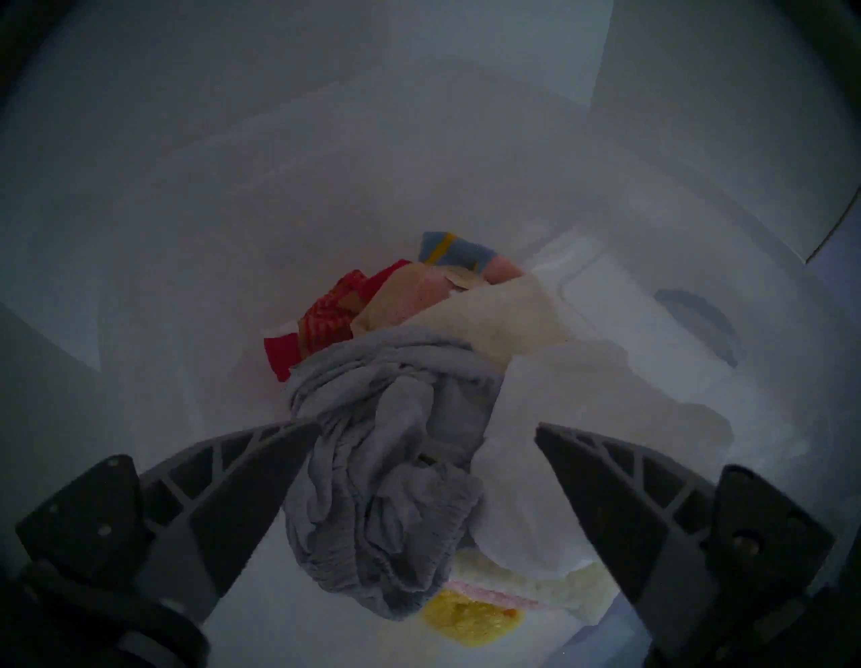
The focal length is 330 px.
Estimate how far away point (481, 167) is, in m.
0.530
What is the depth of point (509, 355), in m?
0.258
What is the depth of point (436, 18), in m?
0.318
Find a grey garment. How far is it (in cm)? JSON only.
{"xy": [384, 495], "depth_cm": 15.6}
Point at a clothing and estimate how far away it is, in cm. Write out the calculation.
Pixel: (324, 325)
Edges: (270, 366), (406, 260)
Apparent size = √((406 - 270)² + (366 - 260)²) = 172 px
True size ≈ 17.7 cm
Distance from the camera = focal length · true size / apparent size = 330 · 17.7 / 172 = 34.0 cm
